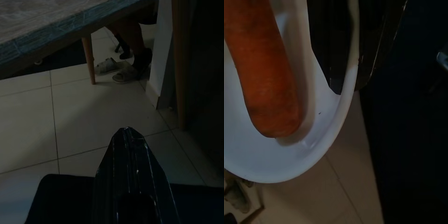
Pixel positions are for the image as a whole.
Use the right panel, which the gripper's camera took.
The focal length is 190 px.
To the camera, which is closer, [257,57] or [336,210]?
[257,57]

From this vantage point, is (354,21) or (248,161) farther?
(248,161)

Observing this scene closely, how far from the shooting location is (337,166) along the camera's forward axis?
86.6cm

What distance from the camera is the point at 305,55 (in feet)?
0.42

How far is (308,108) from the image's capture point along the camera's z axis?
0.13 metres

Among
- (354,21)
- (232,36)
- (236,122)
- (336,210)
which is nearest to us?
(354,21)

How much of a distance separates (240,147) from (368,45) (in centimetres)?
11.4

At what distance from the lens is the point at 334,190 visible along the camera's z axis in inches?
34.40

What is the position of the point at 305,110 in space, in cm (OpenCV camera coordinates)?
(-2.1, -0.1, 12.9)

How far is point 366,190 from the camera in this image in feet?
2.71

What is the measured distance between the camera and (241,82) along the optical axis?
10.9cm

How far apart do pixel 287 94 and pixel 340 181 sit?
0.82 meters

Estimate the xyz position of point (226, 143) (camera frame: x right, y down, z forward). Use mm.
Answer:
(-78, 22, 128)

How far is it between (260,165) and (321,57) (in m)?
0.09

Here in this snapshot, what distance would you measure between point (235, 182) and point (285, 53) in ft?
3.80

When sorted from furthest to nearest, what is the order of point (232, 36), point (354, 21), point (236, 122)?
point (236, 122), point (232, 36), point (354, 21)

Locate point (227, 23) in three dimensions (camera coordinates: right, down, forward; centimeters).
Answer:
(-5.8, -4.8, 9.7)

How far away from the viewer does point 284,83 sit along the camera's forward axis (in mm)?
111

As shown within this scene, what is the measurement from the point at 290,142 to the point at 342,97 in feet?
0.23

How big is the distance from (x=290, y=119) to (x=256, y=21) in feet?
0.19

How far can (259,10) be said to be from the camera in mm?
101

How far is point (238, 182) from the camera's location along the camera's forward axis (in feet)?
3.44

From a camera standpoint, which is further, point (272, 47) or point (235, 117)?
point (235, 117)
